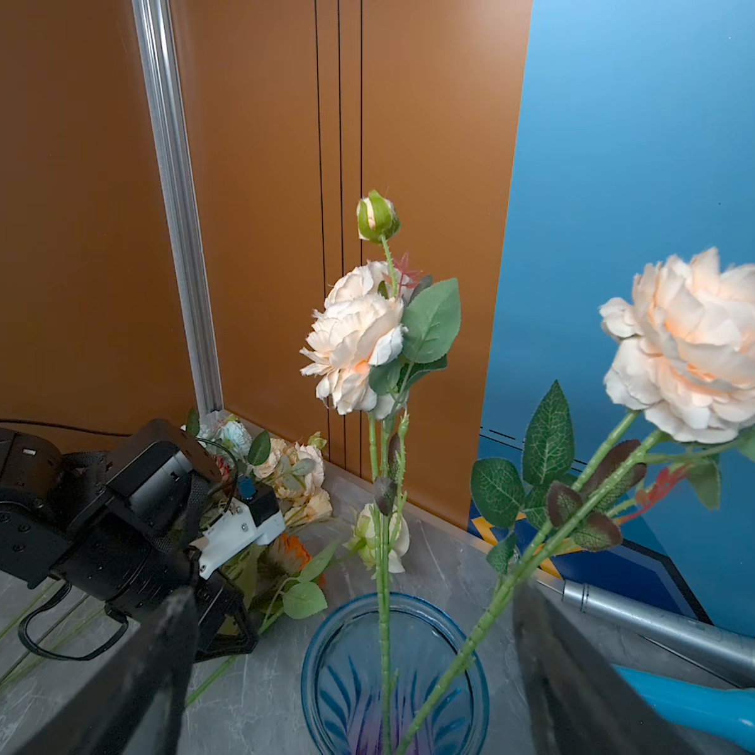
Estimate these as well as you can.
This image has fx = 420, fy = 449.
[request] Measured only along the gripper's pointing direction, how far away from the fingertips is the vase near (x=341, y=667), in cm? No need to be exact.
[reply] Something like 9 centimetres.
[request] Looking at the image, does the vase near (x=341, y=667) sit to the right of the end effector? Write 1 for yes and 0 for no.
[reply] 0
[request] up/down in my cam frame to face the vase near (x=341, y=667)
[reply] Go down.
